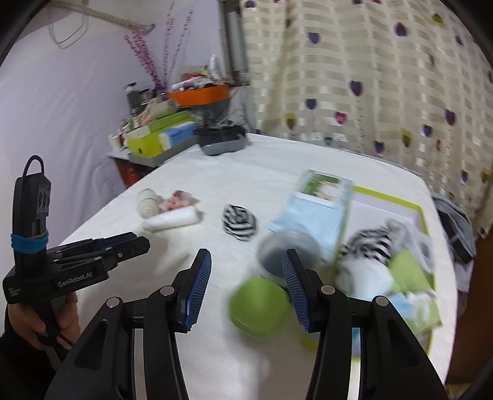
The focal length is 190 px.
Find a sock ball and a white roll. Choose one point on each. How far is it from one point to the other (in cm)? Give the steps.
Sock ball: at (238, 223), depth ~ 28.1 cm
White roll: at (170, 220), depth ~ 30.6 cm
Difference in the image plane ~ 11.7 cm
Depth difference = 30.6 - 28.1 = 2.5 cm
Total distance = sqrt(difference in the image plane**2 + depth difference**2) = sqrt(11.7**2 + 2.5**2) = 12.0 cm
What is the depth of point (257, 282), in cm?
16.6
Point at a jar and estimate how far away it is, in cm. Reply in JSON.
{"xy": [272, 254], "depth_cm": 19.3}
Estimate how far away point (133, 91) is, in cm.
90.2
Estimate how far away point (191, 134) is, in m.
0.67
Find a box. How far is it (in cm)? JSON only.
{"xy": [391, 200], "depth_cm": 27.5}
